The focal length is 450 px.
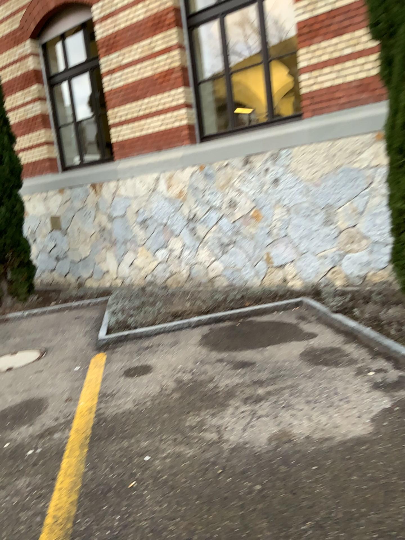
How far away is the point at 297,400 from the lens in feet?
9.38

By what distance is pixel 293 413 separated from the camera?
2713mm

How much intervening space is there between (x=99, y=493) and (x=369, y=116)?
14.8ft

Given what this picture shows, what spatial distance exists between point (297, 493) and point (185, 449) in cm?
73

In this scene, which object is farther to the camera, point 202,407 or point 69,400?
point 69,400

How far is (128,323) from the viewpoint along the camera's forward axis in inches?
194

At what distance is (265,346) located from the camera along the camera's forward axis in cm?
395

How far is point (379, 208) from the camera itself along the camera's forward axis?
467cm

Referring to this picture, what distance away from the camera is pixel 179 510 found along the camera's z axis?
6.55ft

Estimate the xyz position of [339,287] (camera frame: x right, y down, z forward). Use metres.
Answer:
(1.46, 0.24, 4.70)

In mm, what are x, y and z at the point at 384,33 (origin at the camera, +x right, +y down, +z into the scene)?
(1295, -1636, 3168)

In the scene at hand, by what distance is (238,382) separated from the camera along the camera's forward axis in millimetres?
3303

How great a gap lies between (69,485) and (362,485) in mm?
1469

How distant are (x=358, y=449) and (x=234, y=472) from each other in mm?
643

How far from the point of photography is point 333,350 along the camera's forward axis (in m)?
3.59

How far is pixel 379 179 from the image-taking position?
4652mm

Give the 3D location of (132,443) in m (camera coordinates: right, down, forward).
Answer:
(-0.41, 1.08, 2.68)

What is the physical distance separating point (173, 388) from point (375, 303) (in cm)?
189

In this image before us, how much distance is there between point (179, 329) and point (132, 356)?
721mm

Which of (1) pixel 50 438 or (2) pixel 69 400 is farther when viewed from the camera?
(2) pixel 69 400
